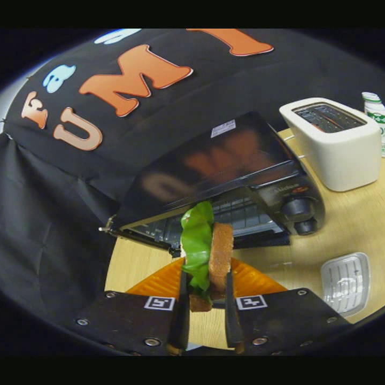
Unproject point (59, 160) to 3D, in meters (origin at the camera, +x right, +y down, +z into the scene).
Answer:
(-0.828, -0.239, 0.841)

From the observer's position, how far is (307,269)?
0.199 meters

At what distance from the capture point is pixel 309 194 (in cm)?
14.2

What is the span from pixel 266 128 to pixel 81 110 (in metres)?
0.751

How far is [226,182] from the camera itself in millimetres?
174

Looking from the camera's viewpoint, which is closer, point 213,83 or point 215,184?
point 215,184

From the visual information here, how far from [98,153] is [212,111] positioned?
605 mm

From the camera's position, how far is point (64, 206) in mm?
921

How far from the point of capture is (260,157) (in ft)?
0.556

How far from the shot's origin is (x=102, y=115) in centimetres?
59.4

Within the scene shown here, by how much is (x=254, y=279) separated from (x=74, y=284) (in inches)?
45.63

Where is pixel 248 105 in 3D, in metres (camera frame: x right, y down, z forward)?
(0.176, -0.336, 0.494)

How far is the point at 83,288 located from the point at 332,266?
1.216m

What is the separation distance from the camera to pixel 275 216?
178mm

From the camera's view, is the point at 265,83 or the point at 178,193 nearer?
the point at 178,193

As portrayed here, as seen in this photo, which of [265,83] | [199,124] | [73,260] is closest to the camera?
[265,83]

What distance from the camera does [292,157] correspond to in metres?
0.142

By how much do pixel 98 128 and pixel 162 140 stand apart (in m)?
0.311

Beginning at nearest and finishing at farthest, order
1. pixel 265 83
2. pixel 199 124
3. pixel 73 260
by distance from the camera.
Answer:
pixel 265 83 → pixel 199 124 → pixel 73 260

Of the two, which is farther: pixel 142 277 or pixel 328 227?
pixel 142 277

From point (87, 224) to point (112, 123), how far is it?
30.72 inches

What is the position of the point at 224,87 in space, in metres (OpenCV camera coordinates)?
(0.094, -0.387, 0.457)

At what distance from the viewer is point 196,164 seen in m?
0.250
